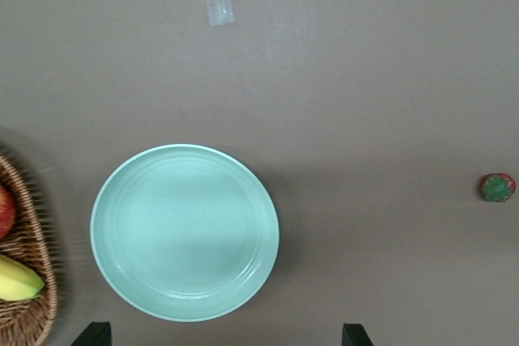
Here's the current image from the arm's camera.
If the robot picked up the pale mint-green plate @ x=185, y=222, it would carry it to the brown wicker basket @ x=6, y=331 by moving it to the left in the frame.
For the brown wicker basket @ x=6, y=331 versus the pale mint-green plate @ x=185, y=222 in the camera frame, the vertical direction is down.
